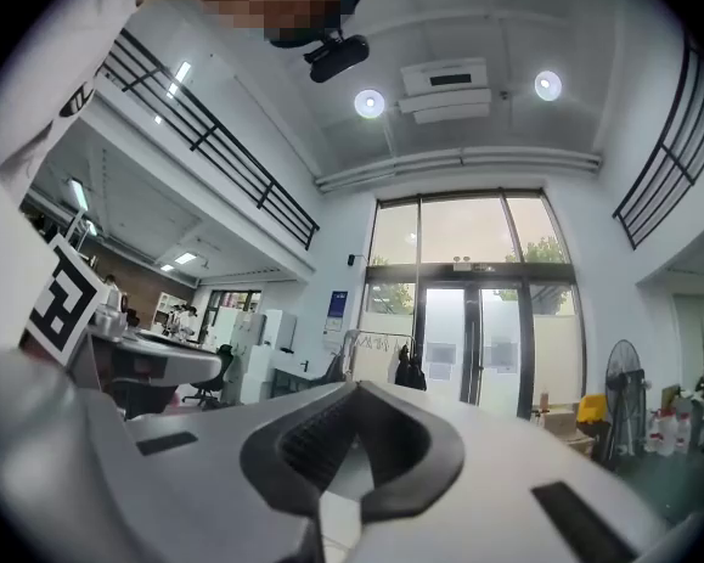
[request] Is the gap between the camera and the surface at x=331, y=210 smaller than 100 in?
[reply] No.
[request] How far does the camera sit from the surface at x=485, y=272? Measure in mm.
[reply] 2445 mm.
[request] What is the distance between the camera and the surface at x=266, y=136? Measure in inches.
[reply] 107.9 in.
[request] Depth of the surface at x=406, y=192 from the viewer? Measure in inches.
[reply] 145.0 in.
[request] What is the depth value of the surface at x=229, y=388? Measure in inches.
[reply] 105.9 in.
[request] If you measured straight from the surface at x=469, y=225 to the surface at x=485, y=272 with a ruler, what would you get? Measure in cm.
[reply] 101.4 cm.
